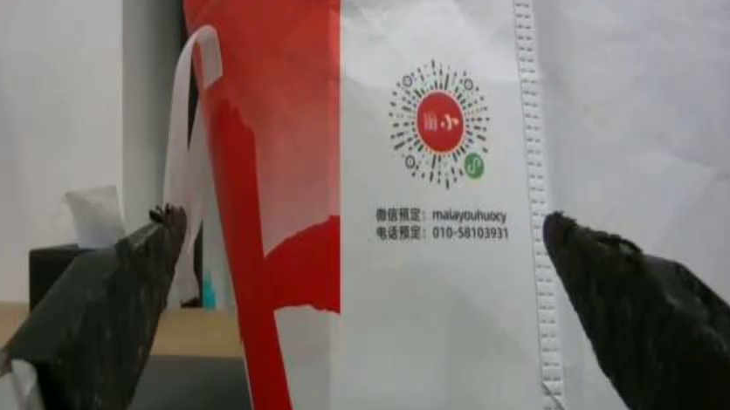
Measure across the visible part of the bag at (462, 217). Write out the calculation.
True size ≈ 18.7 cm
Opposite edges: (229, 258), (594, 194)
Apparent size = √((594 - 229)² + (258 - 194)²) = 371 px
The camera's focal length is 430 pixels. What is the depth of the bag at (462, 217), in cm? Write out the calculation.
Depth = focal length · true size / apparent size = 430 · 18.7 / 371 = 21.7 cm
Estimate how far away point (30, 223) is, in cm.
87.8
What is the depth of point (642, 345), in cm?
8.6
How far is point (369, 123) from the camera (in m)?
0.197
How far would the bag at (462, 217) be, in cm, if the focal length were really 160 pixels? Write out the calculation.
Depth = focal length · true size / apparent size = 160 · 18.7 / 371 = 8.1 cm
